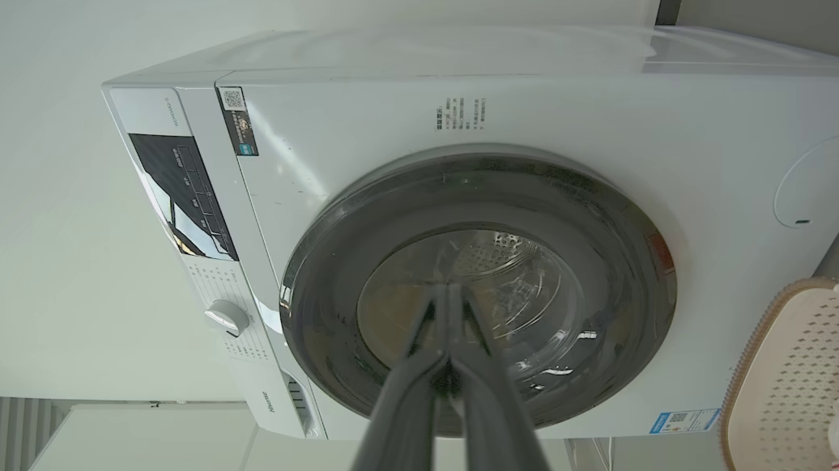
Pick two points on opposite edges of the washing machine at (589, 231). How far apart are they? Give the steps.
Physical span ≈ 80.3 cm
Edges: (165, 233), (838, 230)
Span in the image = √((838 - 165)² + (233 - 230)²) = 673 px
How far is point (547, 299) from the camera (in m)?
0.576
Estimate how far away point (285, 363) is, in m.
0.607
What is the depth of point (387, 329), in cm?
58.0
